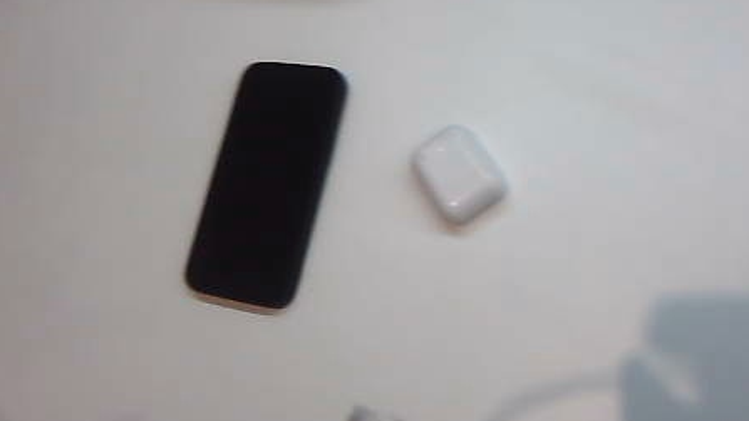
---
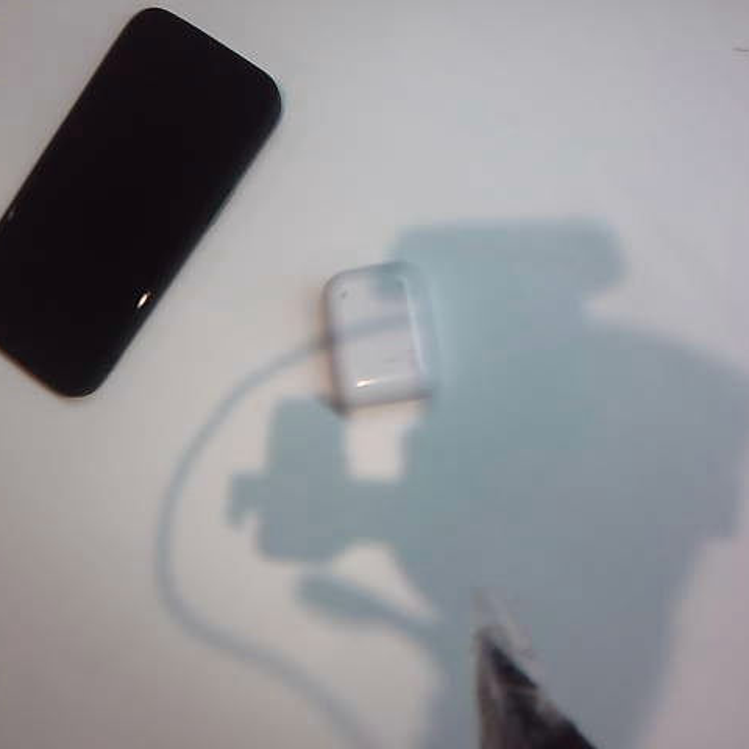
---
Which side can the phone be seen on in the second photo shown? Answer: left
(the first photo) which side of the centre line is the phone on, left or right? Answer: left
